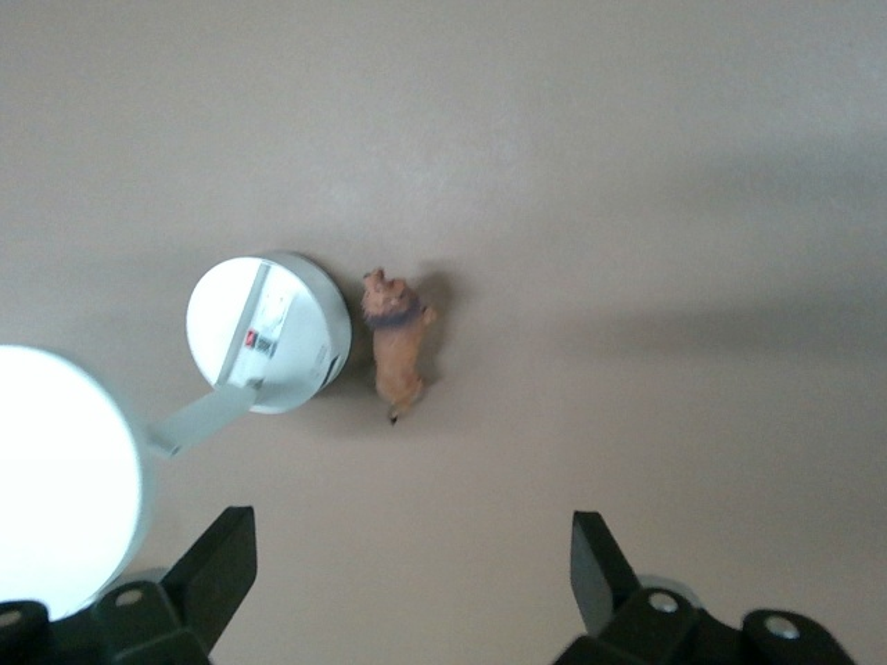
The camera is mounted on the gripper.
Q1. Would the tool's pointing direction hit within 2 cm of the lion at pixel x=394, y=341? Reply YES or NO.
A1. NO

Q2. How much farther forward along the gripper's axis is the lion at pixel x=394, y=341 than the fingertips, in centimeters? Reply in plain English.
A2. The forward distance from the fingertips along the gripper's axis to the lion at pixel x=394, y=341 is 17.7 cm.

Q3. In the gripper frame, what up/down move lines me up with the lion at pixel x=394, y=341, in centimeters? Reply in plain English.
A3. For the arm to point straight at the lion at pixel x=394, y=341, its up/down shift in gripper coordinates is 4.5 cm up.

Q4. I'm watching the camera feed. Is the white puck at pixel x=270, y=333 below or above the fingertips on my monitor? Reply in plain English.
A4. The white puck at pixel x=270, y=333 appears above the fingertips in the image.

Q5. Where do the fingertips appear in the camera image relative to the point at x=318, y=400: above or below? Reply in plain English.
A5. The fingertips appear below the point at x=318, y=400 in the camera image.

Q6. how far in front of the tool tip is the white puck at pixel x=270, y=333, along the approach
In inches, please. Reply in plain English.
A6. The fingertips would come level with the white puck at pixel x=270, y=333 after a forward move of 9.5 in.

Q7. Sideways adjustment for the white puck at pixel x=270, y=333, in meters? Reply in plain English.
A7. Taken left-right from the claw, the white puck at pixel x=270, y=333 is located 0.122 m to the left.

